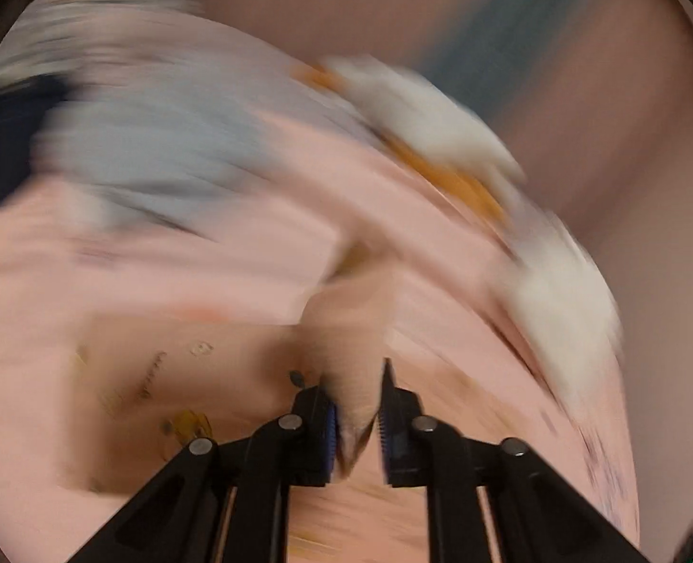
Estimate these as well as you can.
How much distance separates the camera from the peach garment near (x=353, y=363)? I need it in inches.
Approx. 4.0 inches

I need to know if point (x=245, y=268) is closer than 20 inches to the camera.
Yes

Kindly provide the distance between point (x=320, y=265) and point (x=183, y=383). I need it in inches.
Approx. 7.7 inches

